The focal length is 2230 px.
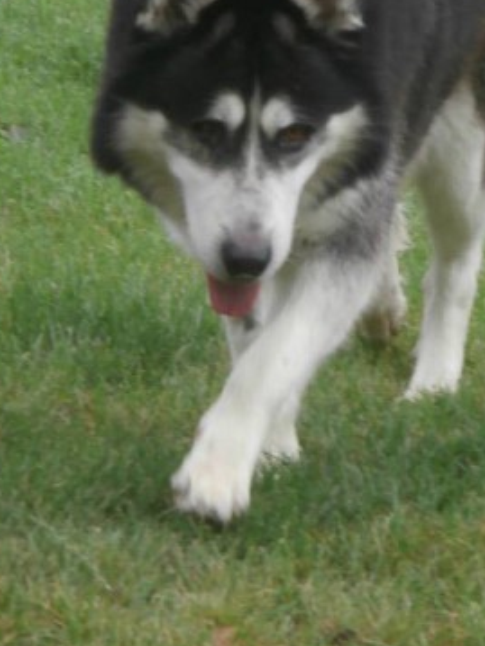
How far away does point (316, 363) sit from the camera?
14.9ft

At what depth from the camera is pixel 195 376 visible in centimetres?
525

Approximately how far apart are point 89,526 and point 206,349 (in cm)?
122

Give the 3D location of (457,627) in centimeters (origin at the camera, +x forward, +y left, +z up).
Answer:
(400, -38, -54)

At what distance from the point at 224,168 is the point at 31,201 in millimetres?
2075

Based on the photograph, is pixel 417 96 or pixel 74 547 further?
pixel 417 96

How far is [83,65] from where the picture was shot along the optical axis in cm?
741

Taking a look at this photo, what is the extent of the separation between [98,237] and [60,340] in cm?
85

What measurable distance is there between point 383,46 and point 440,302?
4.07ft

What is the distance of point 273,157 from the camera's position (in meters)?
4.29

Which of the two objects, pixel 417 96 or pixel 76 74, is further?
pixel 76 74

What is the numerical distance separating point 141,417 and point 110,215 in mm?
1401

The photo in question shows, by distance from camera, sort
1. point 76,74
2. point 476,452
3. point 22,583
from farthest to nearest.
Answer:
point 76,74 → point 476,452 → point 22,583

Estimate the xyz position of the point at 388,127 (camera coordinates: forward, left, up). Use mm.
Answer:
(4550, -298, 400)

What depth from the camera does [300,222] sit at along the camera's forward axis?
462 cm

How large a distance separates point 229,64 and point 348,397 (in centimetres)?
125

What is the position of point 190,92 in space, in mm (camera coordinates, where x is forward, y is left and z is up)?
(4299, 101, 443)

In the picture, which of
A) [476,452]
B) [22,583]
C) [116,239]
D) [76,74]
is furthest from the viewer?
[76,74]

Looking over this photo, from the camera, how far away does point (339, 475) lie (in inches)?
180

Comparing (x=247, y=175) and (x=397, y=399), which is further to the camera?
(x=397, y=399)

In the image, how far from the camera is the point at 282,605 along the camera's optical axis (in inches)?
159

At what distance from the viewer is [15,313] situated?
5.39 m

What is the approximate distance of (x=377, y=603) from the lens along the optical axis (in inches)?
160
